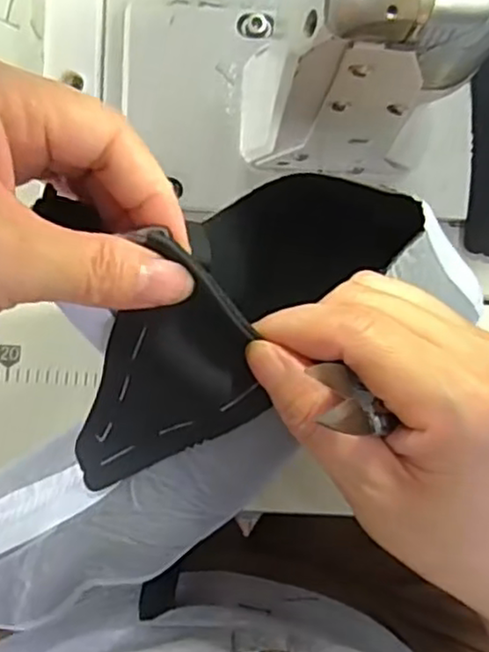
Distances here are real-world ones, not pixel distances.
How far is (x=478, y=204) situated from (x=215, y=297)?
0.638ft

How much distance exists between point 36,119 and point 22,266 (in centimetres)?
4.1

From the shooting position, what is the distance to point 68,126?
18.9cm

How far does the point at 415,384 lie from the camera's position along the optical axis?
0.638 feet

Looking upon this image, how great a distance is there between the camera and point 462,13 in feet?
0.613

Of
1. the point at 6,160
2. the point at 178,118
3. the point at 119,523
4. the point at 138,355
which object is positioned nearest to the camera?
the point at 6,160

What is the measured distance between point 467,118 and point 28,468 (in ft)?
0.888

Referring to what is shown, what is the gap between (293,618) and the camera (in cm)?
39.7

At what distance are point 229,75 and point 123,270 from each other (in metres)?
0.189

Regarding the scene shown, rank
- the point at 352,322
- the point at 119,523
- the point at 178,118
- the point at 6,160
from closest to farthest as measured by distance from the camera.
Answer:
the point at 6,160
the point at 352,322
the point at 119,523
the point at 178,118

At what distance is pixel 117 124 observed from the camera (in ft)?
0.648

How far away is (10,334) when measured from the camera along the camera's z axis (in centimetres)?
35.5

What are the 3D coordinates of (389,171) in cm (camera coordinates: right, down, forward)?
(7.3, -7.7, 34.5)

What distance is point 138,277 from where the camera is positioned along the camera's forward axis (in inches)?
7.90

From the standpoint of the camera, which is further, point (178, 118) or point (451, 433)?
point (178, 118)

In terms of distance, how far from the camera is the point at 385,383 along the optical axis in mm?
199

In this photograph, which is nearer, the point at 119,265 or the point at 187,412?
the point at 119,265

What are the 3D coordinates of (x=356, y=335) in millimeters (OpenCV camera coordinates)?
(33, 3, 202)

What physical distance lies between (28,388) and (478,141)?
0.863 ft

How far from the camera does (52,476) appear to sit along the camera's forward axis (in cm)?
27.8

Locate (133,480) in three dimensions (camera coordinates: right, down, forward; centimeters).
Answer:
(-4.3, 6.0, 26.3)

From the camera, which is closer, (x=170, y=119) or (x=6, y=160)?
(x=6, y=160)

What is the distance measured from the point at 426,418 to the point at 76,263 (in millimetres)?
108
